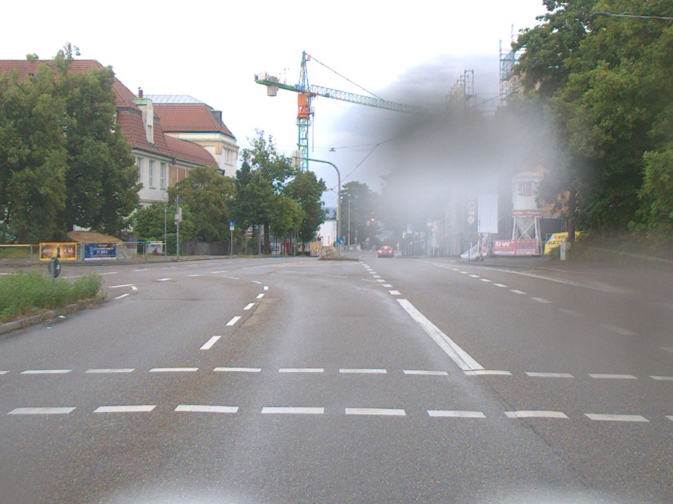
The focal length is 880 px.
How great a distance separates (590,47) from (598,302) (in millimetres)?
24754

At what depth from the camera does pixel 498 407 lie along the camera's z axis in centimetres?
779

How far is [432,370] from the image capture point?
984 centimetres

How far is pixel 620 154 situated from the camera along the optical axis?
4000 centimetres

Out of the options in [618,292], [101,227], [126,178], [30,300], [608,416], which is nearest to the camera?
[608,416]

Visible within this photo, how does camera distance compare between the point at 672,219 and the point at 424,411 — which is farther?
the point at 672,219

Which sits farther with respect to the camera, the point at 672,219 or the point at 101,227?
the point at 101,227

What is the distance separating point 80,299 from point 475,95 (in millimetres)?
60224

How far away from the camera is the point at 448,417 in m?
7.35

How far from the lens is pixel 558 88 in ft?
152

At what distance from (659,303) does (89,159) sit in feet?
146

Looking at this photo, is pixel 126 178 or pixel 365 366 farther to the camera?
pixel 126 178

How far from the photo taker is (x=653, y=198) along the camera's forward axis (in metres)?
37.2

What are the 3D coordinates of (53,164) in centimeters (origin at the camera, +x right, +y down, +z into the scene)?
(-1591, -472, 4975)

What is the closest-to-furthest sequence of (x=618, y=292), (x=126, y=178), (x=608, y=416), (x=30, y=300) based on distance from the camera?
(x=608, y=416), (x=30, y=300), (x=618, y=292), (x=126, y=178)

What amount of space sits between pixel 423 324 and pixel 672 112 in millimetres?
25457

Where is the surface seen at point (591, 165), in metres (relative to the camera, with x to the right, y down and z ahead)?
(11.57, -3.72, 39.51)

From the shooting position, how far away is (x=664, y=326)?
51.3 feet

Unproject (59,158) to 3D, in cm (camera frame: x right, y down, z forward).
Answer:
(-1564, -506, 5004)

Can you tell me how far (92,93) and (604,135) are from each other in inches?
1475

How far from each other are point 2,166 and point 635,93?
34351 mm

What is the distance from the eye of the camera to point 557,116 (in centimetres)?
3968

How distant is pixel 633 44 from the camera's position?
127ft
